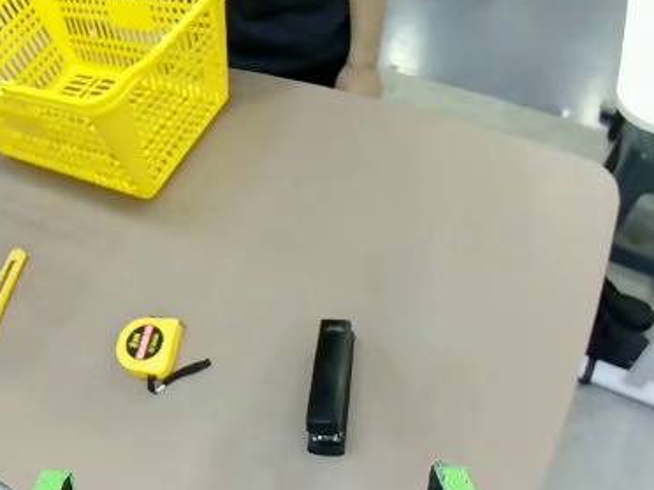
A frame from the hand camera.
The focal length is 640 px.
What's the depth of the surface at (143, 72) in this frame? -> Approx. 22.4 inches
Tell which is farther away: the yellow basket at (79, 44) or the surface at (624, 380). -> The surface at (624, 380)
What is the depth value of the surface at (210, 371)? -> Approx. 23.3 inches
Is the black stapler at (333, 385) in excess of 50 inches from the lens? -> No
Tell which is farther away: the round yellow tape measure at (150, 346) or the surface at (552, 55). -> The surface at (552, 55)
